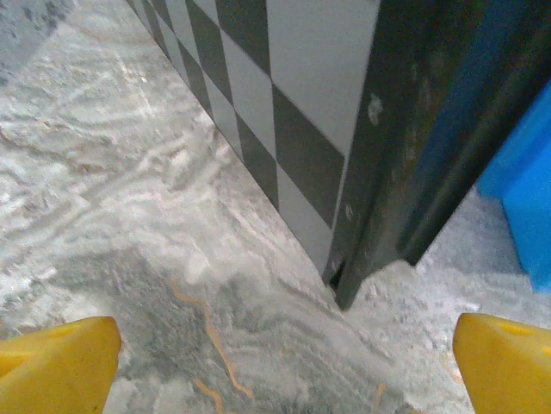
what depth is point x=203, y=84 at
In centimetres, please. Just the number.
19.2

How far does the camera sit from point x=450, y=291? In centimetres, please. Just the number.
15.1

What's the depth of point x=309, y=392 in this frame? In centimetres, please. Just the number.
13.1

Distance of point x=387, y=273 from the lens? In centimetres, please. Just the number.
15.7

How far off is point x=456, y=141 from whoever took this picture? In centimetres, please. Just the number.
8.6

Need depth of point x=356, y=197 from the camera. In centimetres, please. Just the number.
8.8

